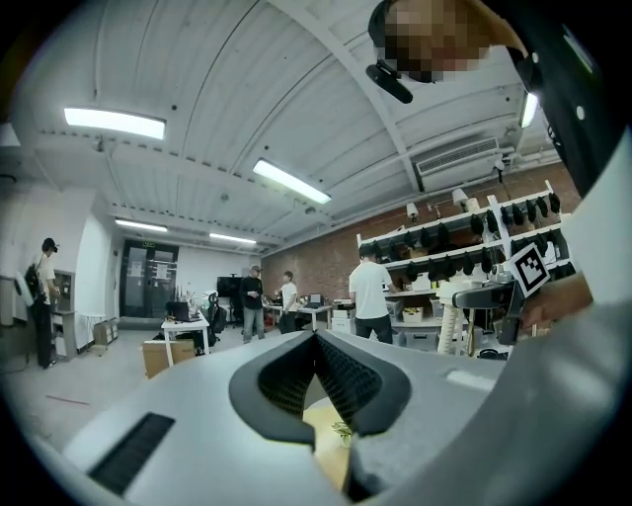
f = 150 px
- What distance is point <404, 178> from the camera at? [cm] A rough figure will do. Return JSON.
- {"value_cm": 234}
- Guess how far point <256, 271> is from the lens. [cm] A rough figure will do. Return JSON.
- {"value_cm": 293}
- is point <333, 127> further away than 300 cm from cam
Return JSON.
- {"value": false}
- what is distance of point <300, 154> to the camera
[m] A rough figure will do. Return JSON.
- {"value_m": 1.84}
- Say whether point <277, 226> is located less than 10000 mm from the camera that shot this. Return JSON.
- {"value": true}
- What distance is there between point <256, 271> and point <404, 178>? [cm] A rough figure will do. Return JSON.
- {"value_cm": 337}
